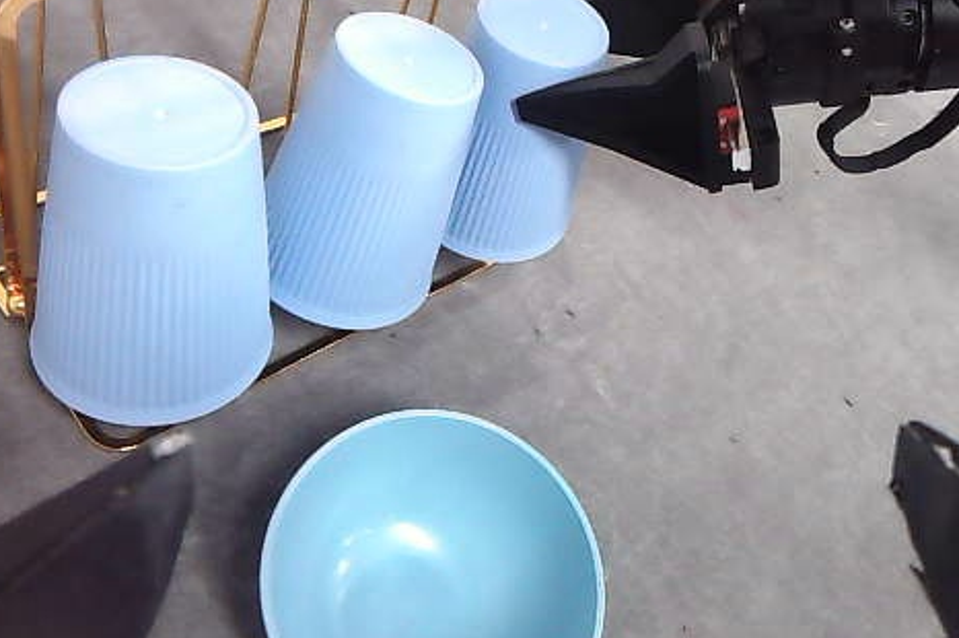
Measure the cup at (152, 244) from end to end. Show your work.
Physical span ≈ 12.7 cm
Opposite edges: (152, 56), (152, 424)
Span in the image = 424 - 56 = 368 px
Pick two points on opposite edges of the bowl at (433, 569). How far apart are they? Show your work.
Physical span ≈ 12.0 cm
Opposite edges: (262, 566), (601, 566)
Span in the image = 601 - 262 = 339 px
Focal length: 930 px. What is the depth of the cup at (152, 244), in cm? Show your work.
Distance = focal length × physical span / span in the image = 930 × 12.7 / 368 = 32.1 cm
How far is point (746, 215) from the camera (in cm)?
59.8
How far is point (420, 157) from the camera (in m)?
0.342
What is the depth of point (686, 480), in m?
0.452
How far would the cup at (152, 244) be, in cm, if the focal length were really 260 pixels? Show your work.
Distance = focal length × physical span / span in the image = 260 × 12.7 / 368 = 9.0 cm
